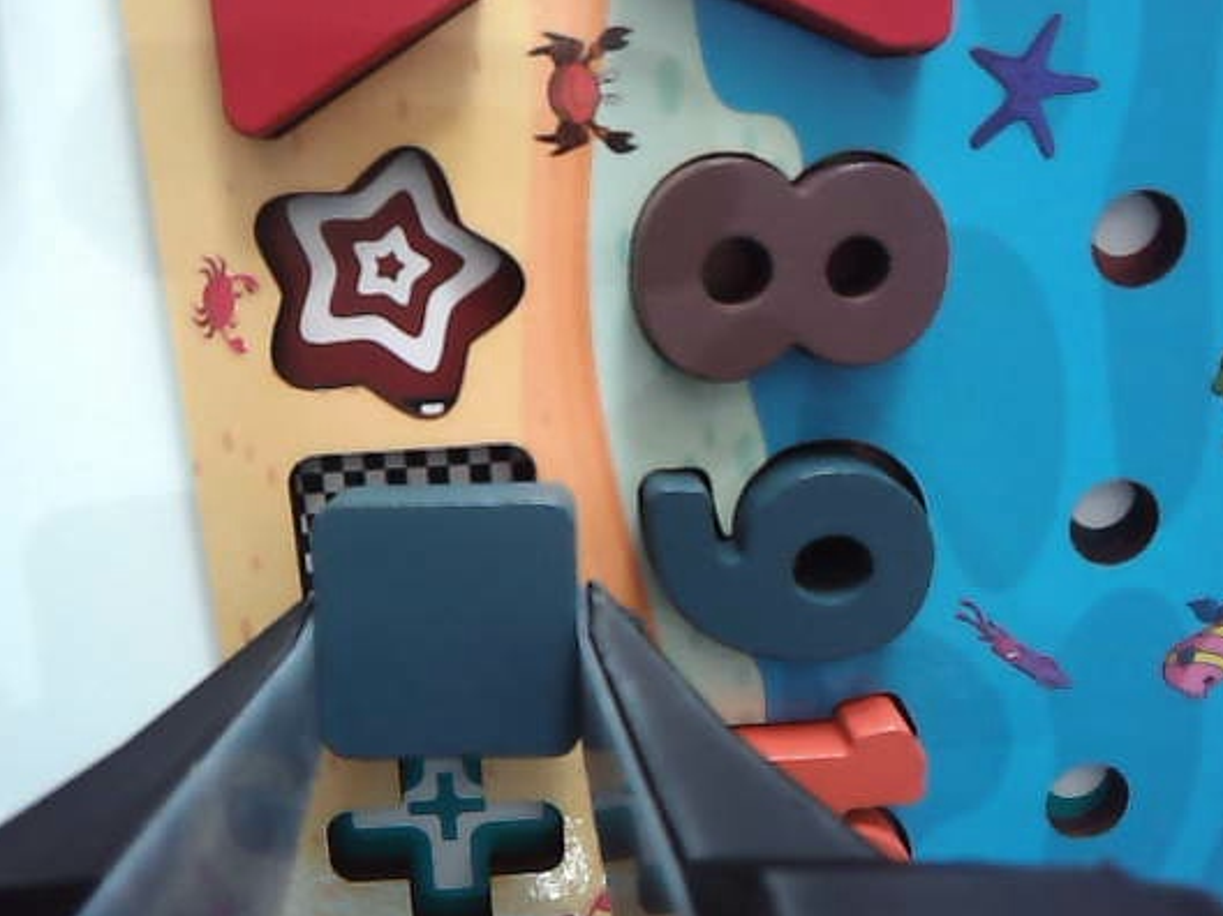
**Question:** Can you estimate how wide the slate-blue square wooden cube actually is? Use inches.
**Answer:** 1.2

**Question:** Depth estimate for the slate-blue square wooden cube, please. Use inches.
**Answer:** 4.9

